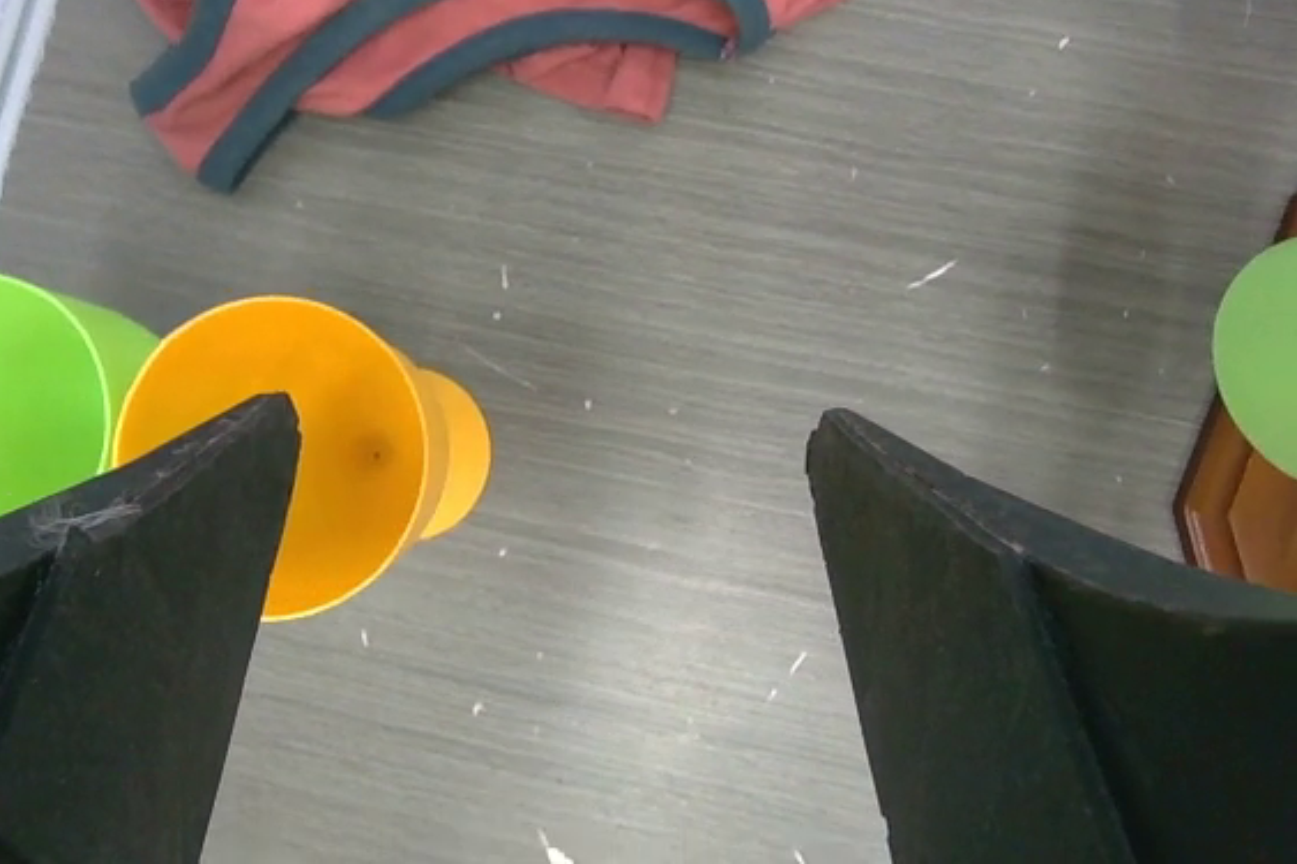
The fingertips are 246 millimetres off the table.
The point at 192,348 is 158 millimetres above the table.
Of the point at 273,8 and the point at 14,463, the point at 273,8 is lower.
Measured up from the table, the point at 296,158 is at 0 millimetres.
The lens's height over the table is 396 millimetres.
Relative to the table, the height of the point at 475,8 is 41 millimetres.
